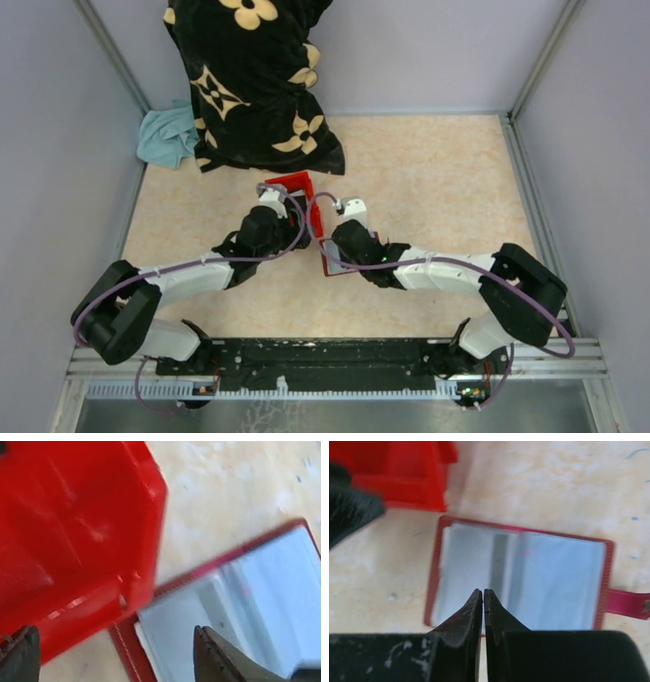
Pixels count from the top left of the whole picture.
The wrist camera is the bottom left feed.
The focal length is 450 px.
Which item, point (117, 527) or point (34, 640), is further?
point (117, 527)

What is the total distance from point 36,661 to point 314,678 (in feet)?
0.40

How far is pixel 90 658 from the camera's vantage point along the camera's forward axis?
218mm

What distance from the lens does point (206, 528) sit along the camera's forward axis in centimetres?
26.9

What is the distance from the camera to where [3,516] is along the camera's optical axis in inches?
8.10

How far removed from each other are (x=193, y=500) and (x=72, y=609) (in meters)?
0.12

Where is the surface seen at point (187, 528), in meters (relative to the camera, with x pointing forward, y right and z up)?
(0.262, 0.014, 0.018)

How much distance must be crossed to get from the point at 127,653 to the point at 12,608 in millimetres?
63

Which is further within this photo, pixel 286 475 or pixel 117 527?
pixel 286 475

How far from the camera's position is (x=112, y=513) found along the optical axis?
0.18m

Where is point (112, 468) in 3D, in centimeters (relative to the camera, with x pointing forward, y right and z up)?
(16.6, -1.8, 3.4)

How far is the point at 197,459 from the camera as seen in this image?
27.5 cm

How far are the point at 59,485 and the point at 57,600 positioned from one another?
56mm

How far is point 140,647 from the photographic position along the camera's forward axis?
0.23 m

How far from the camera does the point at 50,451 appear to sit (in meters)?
0.19

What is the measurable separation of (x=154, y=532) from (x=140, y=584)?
0.092ft

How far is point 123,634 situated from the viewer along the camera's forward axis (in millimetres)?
227

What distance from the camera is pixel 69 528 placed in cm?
21.4

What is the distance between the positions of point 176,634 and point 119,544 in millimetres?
77

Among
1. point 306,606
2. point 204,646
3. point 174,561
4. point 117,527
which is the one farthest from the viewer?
point 306,606

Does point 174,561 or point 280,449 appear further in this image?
point 280,449

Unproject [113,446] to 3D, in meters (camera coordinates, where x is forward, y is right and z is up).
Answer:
(0.160, -0.017, 0.040)

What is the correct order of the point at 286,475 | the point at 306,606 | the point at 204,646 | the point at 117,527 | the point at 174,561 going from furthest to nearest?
the point at 286,475 > the point at 306,606 > the point at 174,561 > the point at 117,527 > the point at 204,646
